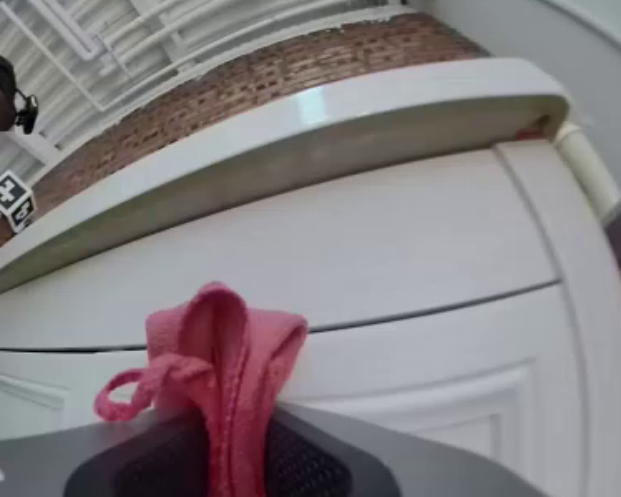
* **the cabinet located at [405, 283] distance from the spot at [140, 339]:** 15.9 centimetres
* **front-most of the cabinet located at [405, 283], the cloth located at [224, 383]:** the cloth
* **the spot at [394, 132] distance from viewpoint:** 14.1 centimetres
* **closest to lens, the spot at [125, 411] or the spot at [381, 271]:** the spot at [125, 411]
